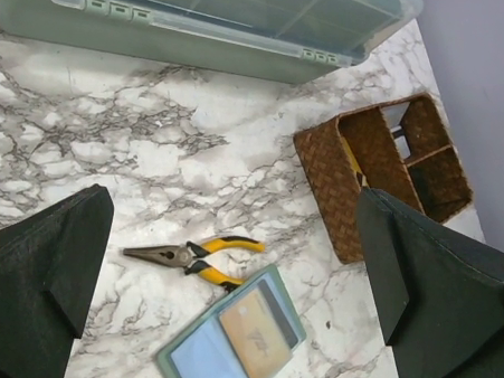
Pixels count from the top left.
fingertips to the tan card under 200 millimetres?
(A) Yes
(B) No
B

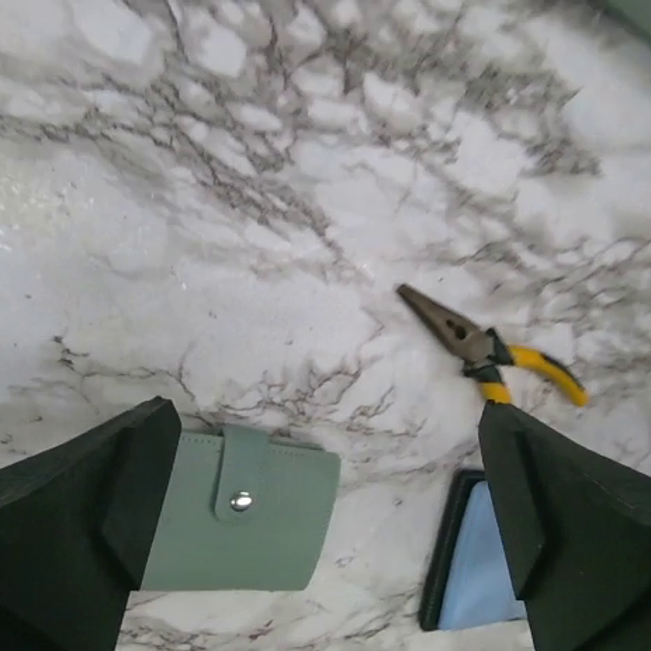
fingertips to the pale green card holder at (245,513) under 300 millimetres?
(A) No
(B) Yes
B

